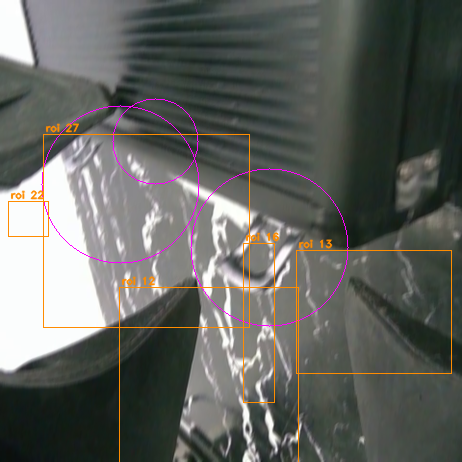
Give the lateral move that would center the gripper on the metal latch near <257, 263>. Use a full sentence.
In the left-right direction, the metal latch near <257, 263> is displaced from the claw by 0.3 in to the left.

